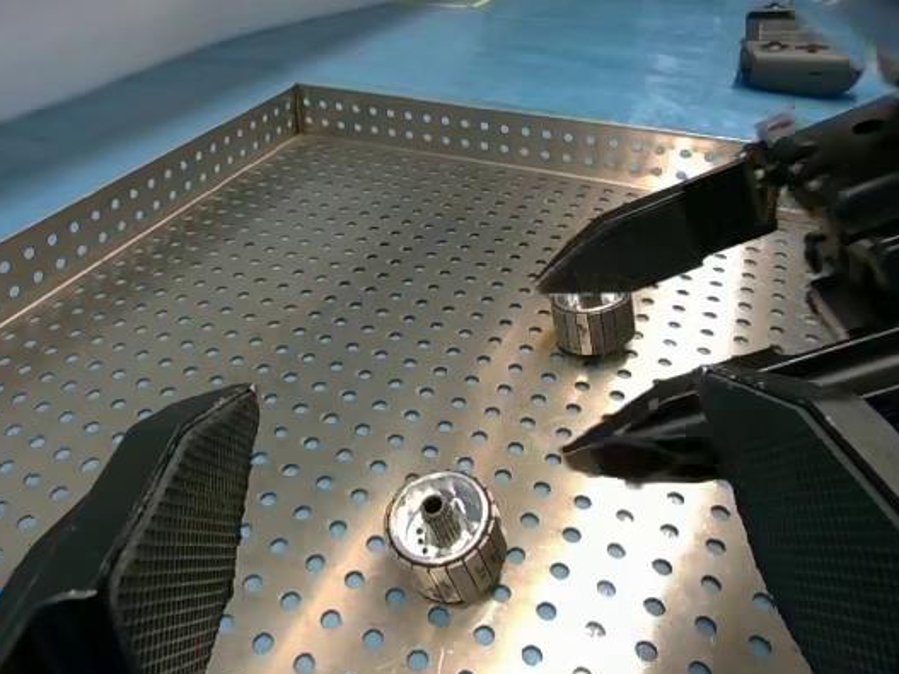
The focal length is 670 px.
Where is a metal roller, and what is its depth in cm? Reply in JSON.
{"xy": [444, 531], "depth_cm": 21.2}
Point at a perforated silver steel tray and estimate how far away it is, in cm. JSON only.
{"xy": [335, 253], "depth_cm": 39.9}
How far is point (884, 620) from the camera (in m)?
0.065
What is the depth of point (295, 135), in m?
0.560
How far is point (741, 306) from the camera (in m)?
0.343
